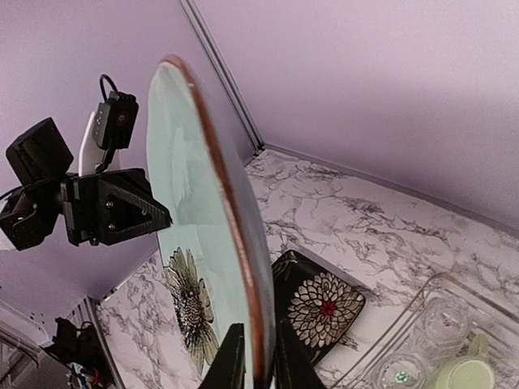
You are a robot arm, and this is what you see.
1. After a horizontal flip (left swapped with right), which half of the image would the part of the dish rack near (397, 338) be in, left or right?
Left
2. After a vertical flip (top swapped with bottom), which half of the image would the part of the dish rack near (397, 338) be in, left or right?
Right
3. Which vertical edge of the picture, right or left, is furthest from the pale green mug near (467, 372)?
Left
